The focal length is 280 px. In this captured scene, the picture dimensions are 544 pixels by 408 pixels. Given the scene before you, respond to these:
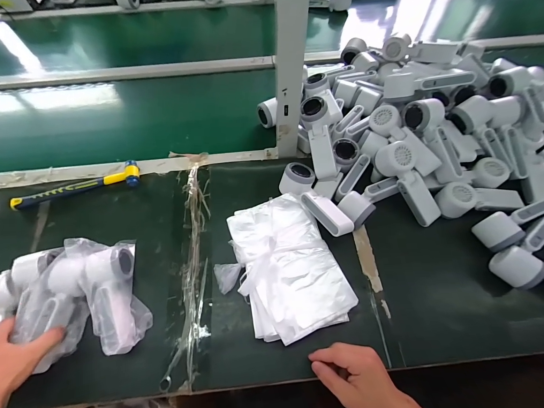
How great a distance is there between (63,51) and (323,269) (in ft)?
4.119

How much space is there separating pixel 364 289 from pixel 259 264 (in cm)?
19.4

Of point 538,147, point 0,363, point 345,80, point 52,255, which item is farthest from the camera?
point 345,80

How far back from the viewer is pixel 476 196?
19.29 inches

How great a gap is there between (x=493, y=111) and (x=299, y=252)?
0.458 meters

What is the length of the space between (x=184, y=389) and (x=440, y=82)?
709 mm

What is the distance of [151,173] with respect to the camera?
595mm

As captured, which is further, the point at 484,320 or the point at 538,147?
the point at 538,147

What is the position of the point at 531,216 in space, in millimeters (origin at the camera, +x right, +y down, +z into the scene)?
(434, 21, 460)

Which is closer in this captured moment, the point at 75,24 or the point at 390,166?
the point at 390,166

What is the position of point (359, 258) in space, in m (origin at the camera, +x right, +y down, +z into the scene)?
(0.159, 0.100, 0.500)

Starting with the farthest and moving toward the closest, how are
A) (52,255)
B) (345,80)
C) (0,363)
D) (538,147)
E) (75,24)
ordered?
(75,24) → (345,80) → (538,147) → (52,255) → (0,363)

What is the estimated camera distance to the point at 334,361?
38.1 centimetres

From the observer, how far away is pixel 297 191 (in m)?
0.510

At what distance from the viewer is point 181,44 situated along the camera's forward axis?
108.1 cm

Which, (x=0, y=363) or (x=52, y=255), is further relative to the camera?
(x=52, y=255)

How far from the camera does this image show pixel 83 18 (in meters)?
0.989

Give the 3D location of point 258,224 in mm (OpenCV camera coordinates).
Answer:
(-23, 35, 479)

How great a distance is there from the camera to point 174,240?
1.722 feet

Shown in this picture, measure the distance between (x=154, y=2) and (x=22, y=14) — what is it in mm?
427

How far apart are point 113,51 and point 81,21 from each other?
127 millimetres

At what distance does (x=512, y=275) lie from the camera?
0.456 metres

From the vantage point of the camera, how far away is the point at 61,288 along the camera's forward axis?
436 millimetres
